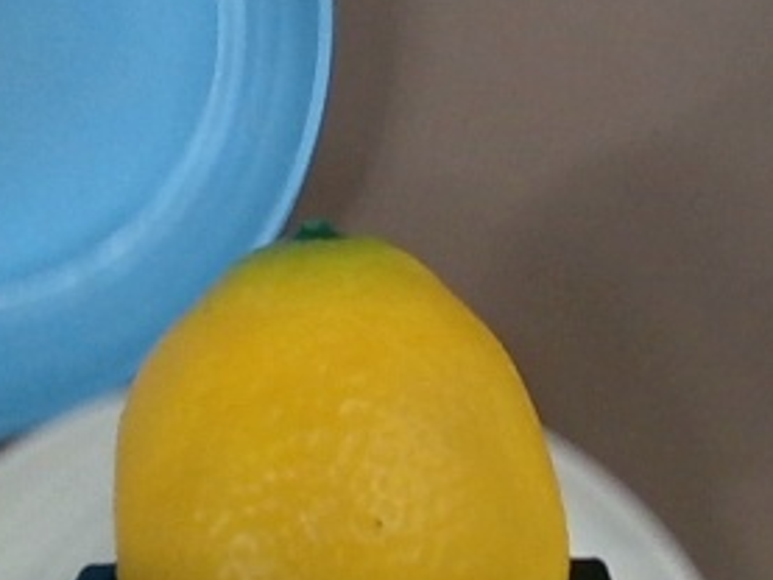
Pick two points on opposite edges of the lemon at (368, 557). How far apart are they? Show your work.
True size ≈ 5.7 cm
Opposite edges: (118, 571), (567, 546)
Size in pixels = √((567 − 118)² + (571 − 546)²) = 450 px
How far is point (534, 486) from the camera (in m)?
0.139
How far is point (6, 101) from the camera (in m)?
0.253
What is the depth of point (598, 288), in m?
0.268
